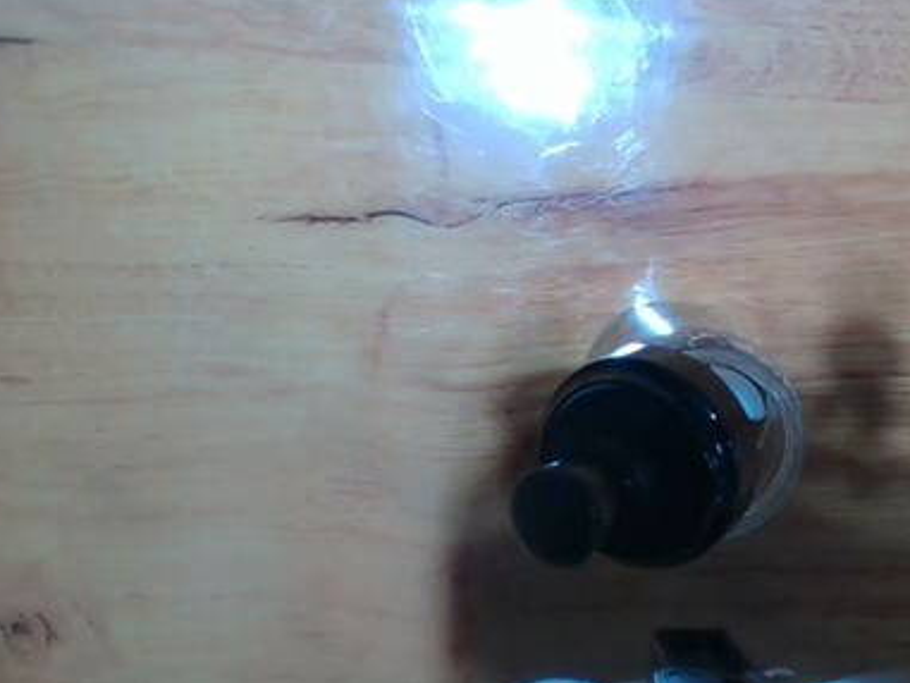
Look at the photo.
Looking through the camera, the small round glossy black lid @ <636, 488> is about 29.2 cm away.
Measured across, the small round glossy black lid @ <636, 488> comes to 6.2 cm.
